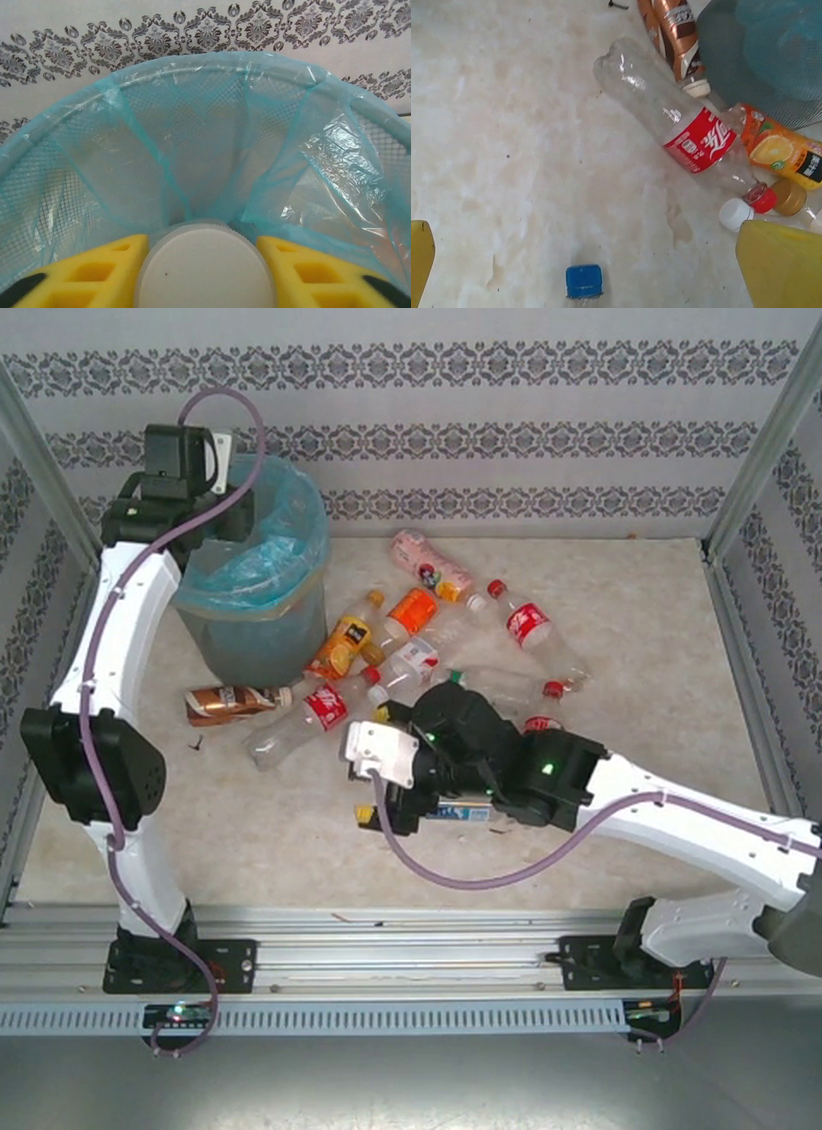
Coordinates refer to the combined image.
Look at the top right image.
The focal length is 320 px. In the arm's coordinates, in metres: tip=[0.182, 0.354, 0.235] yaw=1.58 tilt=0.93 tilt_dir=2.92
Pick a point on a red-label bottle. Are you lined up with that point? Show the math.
Red-label bottle: at (682, 124)
Going straight down, the gripper lands at: (511, 257)
Offset right in the image ~ 0.154 m
Offset up in the image ~ 0.124 m
Image right, in the arm's axes = (cos(yaw), sin(yaw)) = (cos(1.58), sin(1.58)) = (-0.009, 1.000)
Image up, in the arm's axes = (-sin(yaw), cos(yaw)) = (-1.000, -0.009)
Move = offset right * image right + offset up * image up = 0.154 * (-0.009, 1.000) + 0.124 * (-1.000, -0.009) = (-0.125, 0.153) m
Target = tip + move = (0.182, 0.354) + (-0.125, 0.153) = (0.057, 0.507) m
Distance to move = sqrt((-0.125)**2 + 0.153**2) = 0.198 m
Lined up (within 0.02 m)? 0.198 >= 0.02, so no
